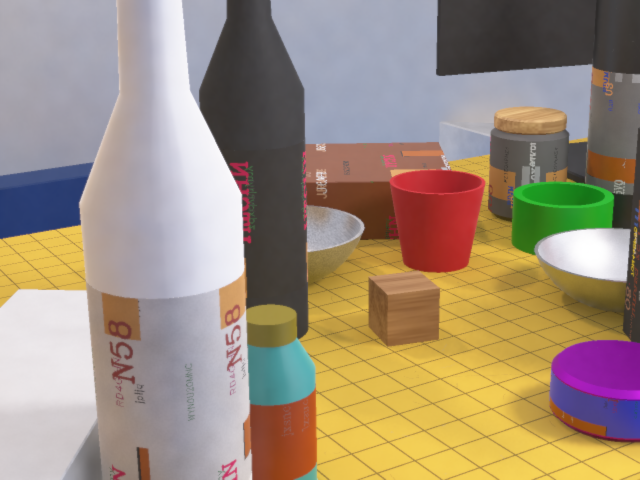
(1) Estimate the camera's range to the cup at pixel (436,217). Round it. Reply in plain English.
Solution: Roughly 94 centimeters.
(2) Estimate the camera's range to the jar at pixel (525,153). Round it. Reply in plain English.
Solution: Roughly 107 centimeters.
(3) Estimate the camera's range to the bottle at pixel (280,397). Round it. Reply in plain English.
Solution: Roughly 59 centimeters.
(4) Estimate the camera's range to pixel (324,130). Round it. Reply in plain English.
Solution: Roughly 320 centimeters.
